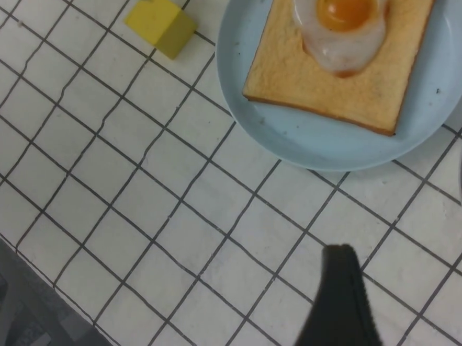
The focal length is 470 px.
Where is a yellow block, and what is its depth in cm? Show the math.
Location: (157, 20)
Endpoints: (147, 41), (175, 5)
Span in pixels = √((175 − 147)² + (41 − 5)²) = 46 px
Physical span ≈ 3.5 cm
Distance from the camera = focal length × physical span ÷ span in pixels = 470 × 3.5 ÷ 46 = 35.8 cm
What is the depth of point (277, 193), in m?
0.367
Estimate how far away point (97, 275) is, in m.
0.394
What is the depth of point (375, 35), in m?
0.345
